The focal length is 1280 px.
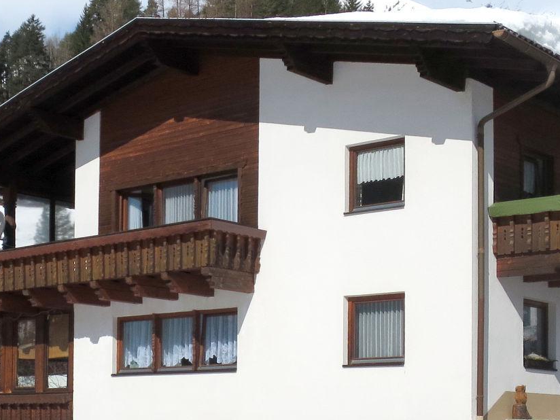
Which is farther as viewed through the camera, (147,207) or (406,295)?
(147,207)

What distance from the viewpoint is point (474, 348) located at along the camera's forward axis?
1957 centimetres

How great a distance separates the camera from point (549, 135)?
22558mm

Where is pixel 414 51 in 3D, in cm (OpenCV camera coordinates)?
(205, -243, 1985)

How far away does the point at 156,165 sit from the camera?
24016 millimetres

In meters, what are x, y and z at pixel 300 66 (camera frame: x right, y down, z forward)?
(0.34, -2.37, 21.31)

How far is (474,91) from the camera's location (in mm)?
20234

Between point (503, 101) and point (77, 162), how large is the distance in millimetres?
8892

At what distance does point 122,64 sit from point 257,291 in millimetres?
5183

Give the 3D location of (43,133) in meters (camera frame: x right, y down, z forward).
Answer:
(-4.89, -1.59, 26.17)

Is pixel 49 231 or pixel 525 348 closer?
pixel 525 348

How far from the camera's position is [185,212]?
937 inches

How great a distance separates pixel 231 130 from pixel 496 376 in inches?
256

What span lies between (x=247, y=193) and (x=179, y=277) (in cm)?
195

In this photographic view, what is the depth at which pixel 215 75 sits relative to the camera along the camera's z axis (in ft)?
76.6

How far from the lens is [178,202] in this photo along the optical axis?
23.9 m

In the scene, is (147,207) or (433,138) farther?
(147,207)

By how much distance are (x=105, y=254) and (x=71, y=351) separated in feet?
10.8

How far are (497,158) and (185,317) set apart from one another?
21.5 feet

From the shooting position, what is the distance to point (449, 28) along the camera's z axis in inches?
740

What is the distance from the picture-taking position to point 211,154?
23266mm
